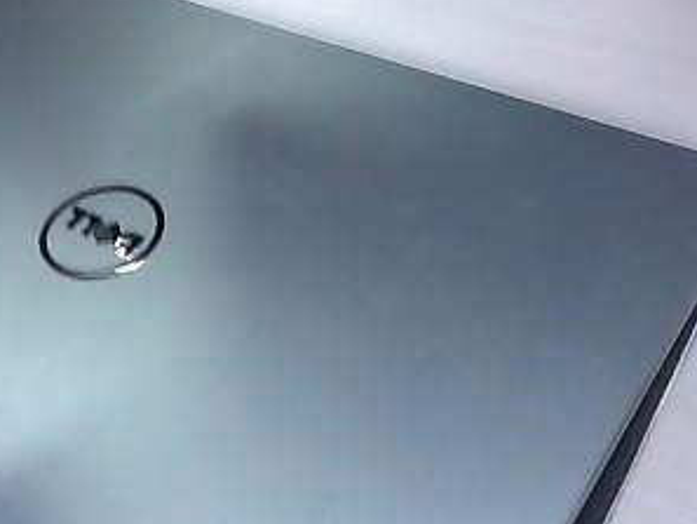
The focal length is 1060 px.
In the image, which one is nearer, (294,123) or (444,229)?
(444,229)

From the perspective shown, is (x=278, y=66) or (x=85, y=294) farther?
(x=278, y=66)

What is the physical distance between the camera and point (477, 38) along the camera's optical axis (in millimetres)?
387

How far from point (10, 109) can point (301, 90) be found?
11.0 centimetres

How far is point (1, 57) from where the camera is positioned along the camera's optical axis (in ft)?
1.32

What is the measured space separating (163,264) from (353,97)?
0.09 meters

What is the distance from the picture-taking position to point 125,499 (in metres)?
0.29

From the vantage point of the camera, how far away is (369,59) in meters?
0.37

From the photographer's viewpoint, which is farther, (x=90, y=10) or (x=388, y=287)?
(x=90, y=10)

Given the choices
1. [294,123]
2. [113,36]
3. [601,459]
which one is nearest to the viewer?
[601,459]

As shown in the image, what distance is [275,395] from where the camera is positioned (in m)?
0.30

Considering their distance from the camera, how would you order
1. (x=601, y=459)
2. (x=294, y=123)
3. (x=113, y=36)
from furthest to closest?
(x=113, y=36)
(x=294, y=123)
(x=601, y=459)

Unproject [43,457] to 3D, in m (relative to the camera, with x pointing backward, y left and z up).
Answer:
(-0.297, 0.086, -0.056)

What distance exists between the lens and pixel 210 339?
314 millimetres

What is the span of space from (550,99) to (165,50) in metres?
0.14

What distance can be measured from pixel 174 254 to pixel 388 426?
0.09 meters

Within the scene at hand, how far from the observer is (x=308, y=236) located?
0.33 metres

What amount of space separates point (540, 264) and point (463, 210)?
3.0cm

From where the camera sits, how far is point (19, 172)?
0.36 m

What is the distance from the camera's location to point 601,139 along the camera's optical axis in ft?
1.12

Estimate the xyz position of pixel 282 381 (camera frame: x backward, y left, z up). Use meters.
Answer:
(-0.304, 0.019, -0.034)

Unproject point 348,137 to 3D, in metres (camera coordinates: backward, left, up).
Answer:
(-0.355, 0.000, 0.041)

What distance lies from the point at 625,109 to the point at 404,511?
6.27 inches
